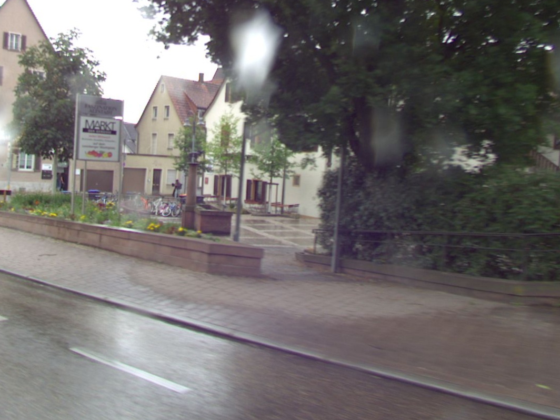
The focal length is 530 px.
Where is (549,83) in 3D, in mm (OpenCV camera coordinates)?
(4135, -1951, 8966)

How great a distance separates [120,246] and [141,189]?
37025mm

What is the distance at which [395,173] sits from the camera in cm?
1058

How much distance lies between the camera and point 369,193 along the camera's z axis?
39.2ft

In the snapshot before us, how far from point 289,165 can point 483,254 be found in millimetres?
18666

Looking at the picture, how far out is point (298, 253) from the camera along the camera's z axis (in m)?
16.2

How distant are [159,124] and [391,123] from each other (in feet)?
139

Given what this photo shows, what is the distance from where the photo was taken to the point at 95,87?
64.1 feet

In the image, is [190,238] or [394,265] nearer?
[190,238]

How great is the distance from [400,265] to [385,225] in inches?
32.3

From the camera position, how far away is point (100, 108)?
559 inches

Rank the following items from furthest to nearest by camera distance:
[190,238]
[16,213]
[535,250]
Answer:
[16,213] > [190,238] > [535,250]

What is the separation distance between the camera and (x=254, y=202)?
33.0m

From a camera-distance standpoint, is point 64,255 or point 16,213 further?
point 16,213

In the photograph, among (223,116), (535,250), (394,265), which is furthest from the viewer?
(223,116)

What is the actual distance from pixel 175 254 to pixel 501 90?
217 inches

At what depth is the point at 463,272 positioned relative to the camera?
28.6 feet

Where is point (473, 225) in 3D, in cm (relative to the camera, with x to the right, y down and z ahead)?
(282, 19, 847)

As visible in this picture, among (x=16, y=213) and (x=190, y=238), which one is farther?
(x=16, y=213)

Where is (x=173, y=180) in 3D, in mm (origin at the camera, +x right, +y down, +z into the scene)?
(-9853, -2588, 47893)

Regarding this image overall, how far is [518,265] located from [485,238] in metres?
0.54

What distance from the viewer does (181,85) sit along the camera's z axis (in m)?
51.5

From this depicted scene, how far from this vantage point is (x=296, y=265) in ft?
44.1
